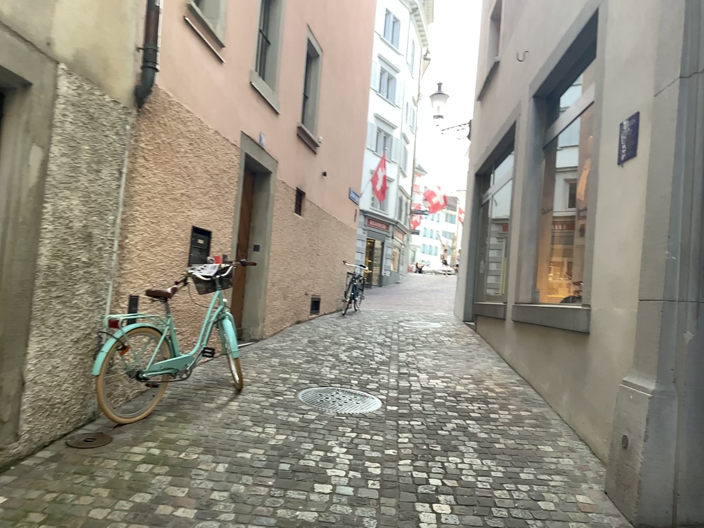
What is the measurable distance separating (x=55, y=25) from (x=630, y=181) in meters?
3.43

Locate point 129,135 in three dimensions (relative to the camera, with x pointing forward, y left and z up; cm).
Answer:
(408, 151, 90)

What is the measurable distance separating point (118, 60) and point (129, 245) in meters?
1.26

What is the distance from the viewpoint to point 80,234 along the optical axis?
11.8 feet

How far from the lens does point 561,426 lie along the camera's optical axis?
429cm

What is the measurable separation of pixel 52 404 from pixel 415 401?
8.94ft

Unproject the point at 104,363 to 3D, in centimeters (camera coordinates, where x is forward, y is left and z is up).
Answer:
(399, 165, -67)

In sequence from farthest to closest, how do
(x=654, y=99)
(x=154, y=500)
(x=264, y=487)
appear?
1. (x=654, y=99)
2. (x=264, y=487)
3. (x=154, y=500)

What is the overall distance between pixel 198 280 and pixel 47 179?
5.58 feet

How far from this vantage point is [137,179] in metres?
4.23

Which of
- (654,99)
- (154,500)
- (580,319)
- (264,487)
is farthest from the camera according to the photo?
(580,319)

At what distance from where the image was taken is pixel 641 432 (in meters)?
2.94

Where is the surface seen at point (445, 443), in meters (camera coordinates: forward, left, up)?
(3.89, -0.66, -1.18)

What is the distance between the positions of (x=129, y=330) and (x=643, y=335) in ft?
10.3

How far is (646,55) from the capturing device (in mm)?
3516

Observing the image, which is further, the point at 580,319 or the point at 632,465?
the point at 580,319

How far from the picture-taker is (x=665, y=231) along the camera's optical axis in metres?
3.02

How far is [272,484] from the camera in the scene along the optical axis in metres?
3.09

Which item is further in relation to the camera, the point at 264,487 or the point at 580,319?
the point at 580,319

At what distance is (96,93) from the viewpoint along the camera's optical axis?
364 cm

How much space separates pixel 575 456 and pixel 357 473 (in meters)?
1.44

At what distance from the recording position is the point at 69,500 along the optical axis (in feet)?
8.99

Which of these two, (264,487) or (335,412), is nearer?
(264,487)
